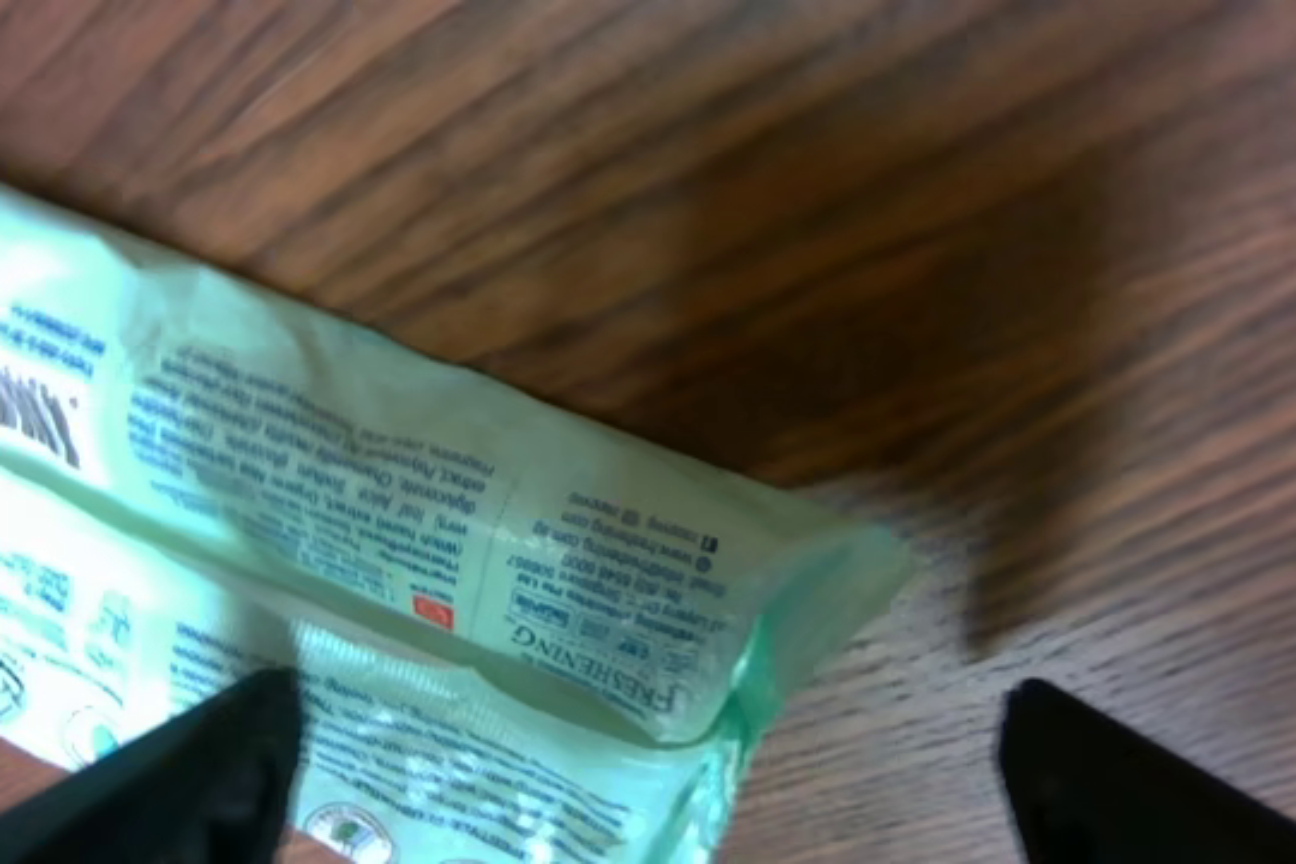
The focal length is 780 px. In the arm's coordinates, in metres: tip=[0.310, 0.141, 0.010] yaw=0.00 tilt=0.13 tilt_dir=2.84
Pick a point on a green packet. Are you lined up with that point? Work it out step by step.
Green packet: at (241, 493)
Where the gripper would land: (651, 714)
Error right in the image ≈ -0.050 m
Error up in the image ≈ 0.025 m
Image right, in the arm's axes = (cos(yaw), sin(yaw)) = (cos(0.00), sin(0.00)) = (1.000, 0.000)
Image up, in the arm's axes = (-sin(yaw), cos(yaw)) = (0.000, 1.000)
Move = error right × image right + error up × image up = -0.050 × (1.000, 0.000) + 0.025 × (0.000, 1.000) = (-0.050, 0.025) m
New position = tip + move = (0.310, 0.141) + (-0.050, 0.025) = (0.260, 0.166) m
Distance to move = √((-0.050)² + 0.025²) = 0.056 m
Lined up (within 0.02 m)? 0.056 ≥ 0.02, so no
